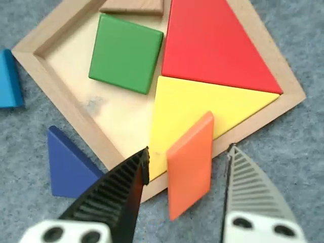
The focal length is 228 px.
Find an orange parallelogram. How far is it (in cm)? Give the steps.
Position in the image: (189, 162)
Opposite edges: (167, 164), (211, 167)
Apparent size = √((211 − 167)² + (167 − 164)²) = 44 px
Physical size ≈ 2.5 cm
Distance = focal length × physical size / apparent size = 228 × 2.5 / 44 = 13.0 cm
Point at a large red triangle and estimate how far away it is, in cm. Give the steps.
Position in the image: (213, 46)
Opposite edges: (220, 84), (232, 10)
Apparent size = √((232 − 220)² + (84 − 10)²) = 75 px
Physical size ≈ 3.8 cm
Distance = focal length × physical size / apparent size = 228 × 3.8 / 75 = 11.6 cm
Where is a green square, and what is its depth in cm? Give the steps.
Position in the image: (127, 54)
Opposite edges: (115, 85), (133, 22)
Apparent size = √((133 − 115)² + (85 − 22)²) = 66 px
Physical size ≈ 3.5 cm
Distance = focal length × physical size / apparent size = 228 × 3.5 / 66 = 12.1 cm
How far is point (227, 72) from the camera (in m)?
0.12
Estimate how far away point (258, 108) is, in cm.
12.8
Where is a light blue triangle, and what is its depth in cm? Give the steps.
Position in the image: (7, 78)
Opposite edges: (12, 55), (12, 107)
Apparent size = 107 − 55 = 52 px
Physical size ≈ 3.2 cm
Distance = focal length × physical size / apparent size = 228 × 3.2 / 52 = 14.0 cm
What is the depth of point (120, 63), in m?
0.13
